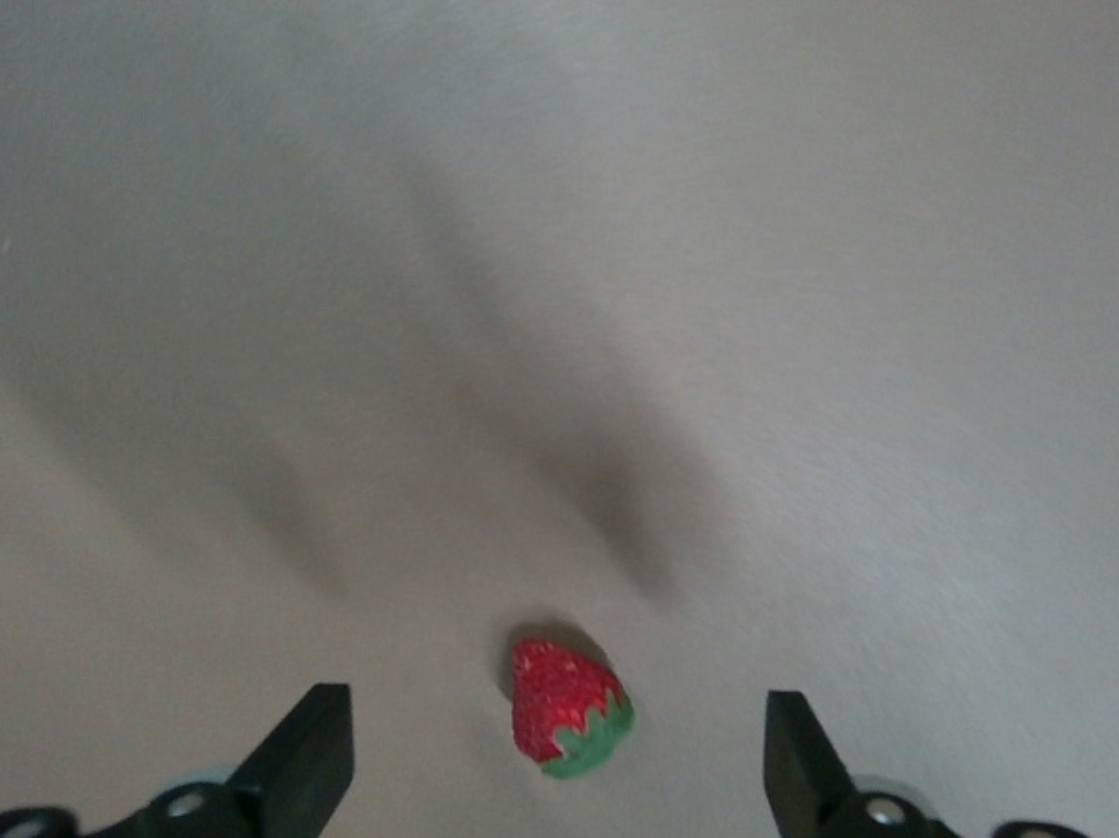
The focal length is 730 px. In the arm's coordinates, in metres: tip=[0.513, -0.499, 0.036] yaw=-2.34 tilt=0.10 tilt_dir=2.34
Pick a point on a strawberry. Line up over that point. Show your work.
Strawberry: pixel (566, 709)
Going straight down, the gripper lands at: (566, 677)
Offset right in the picture ≈ 0.001 m
Offset up in the picture ≈ -0.006 m
Picture right, in the arm's axes = (cos(yaw), sin(yaw)) = (cos(-2.34), sin(-2.34)) = (-0.696, -0.718)
Picture up, in the arm's axes = (-sin(yaw), cos(yaw)) = (0.718, -0.696)
Move = offset right * picture right + offset up * picture up = 0.001 * (-0.696, -0.718) + (-0.006) * (0.718, -0.696) = (-0.005, 0.003) m
Goal = tip + move = (0.513, -0.499) + (-0.005, 0.003) = (0.508, -0.496) m
Distance to move = sqrt((-0.005)^2 + 0.003^2) = 0.006 m
Lined up already (within 0.02 m)? 0.006 < 0.02, so yes
